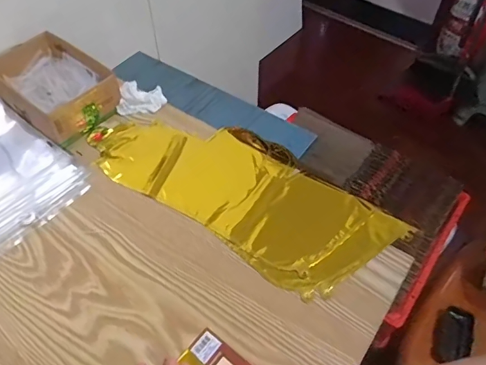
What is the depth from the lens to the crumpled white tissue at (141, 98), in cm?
68.7
